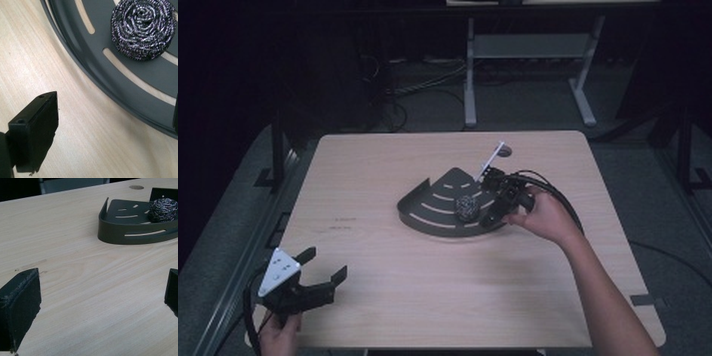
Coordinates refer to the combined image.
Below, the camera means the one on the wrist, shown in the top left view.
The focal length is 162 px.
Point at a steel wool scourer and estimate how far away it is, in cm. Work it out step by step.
Location: (143, 29)
Edge pixels: (111, 30), (174, 30)
Span in the image = 174 - 111 = 63 px
True span ~ 5.5 cm
Distance from the camera = focal length * true span / span in the image = 162 * 5.5 / 63 = 14.1 cm
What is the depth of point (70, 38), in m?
0.18
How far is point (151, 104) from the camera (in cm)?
17.3
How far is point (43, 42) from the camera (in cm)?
18.3
